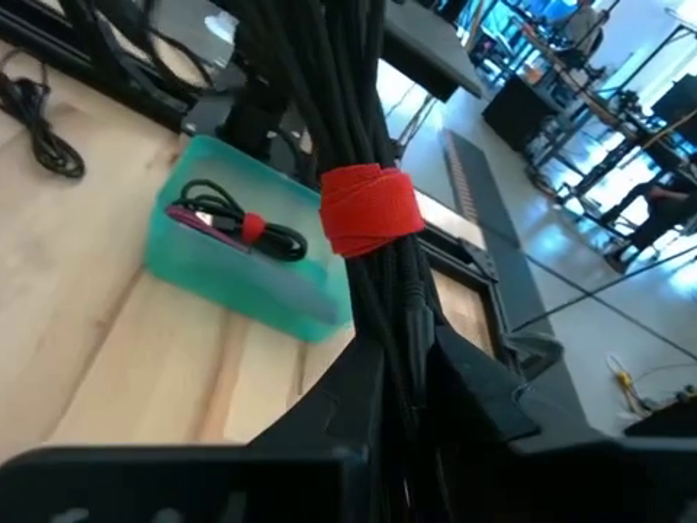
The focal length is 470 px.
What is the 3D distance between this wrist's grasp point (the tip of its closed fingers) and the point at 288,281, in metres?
0.27

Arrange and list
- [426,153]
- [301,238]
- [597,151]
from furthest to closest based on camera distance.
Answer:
[597,151]
[426,153]
[301,238]

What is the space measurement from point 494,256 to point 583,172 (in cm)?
267.9

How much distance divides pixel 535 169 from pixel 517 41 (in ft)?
5.36

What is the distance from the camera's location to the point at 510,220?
140.98 inches

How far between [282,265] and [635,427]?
2497 millimetres

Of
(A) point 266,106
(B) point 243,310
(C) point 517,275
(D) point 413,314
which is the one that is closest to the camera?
(D) point 413,314

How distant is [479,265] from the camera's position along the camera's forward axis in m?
0.66

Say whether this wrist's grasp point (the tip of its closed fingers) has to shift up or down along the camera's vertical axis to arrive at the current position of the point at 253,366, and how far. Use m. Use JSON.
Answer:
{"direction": "down", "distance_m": 0.063}

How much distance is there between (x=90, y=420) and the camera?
0.925 feet

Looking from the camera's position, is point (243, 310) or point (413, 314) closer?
point (413, 314)

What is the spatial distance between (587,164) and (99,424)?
18.528ft

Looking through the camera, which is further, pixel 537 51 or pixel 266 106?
pixel 537 51

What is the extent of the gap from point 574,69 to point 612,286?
2453 mm

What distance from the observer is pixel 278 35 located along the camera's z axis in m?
0.10

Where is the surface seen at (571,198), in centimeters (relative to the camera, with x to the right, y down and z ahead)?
(227.8, -64.3, 469.3)

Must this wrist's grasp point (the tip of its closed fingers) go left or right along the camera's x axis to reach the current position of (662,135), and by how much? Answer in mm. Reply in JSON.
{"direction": "right", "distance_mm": 2683}

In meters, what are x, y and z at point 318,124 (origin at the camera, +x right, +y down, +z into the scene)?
(-0.006, -0.029, 0.100)

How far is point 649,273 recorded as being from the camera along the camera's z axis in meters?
4.53

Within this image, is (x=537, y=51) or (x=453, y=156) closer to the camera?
(x=453, y=156)

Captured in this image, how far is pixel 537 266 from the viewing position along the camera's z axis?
3.26 metres

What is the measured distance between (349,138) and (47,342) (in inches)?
11.18

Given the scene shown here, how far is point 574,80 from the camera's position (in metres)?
4.77

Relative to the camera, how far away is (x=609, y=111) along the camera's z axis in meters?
4.53

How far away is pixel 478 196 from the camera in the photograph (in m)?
3.52

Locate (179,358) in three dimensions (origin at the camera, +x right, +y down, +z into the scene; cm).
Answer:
(-12.1, 6.9, 34.0)

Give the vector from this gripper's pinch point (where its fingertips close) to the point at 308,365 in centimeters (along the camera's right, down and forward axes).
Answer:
(-4.8, 6.9, 29.0)
